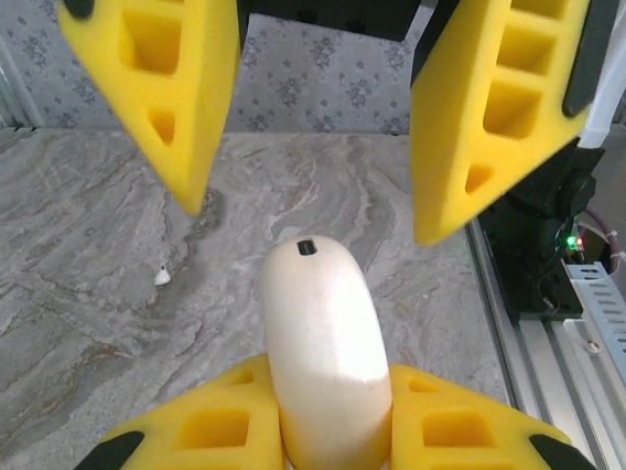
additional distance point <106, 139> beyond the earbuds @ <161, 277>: 0.217 m
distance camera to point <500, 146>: 0.083 m
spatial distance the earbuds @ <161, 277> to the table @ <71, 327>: 0.093 m
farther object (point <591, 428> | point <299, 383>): point <591, 428>
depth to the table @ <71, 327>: 0.417 m
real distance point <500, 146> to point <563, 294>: 0.399 m
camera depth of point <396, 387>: 0.077 m
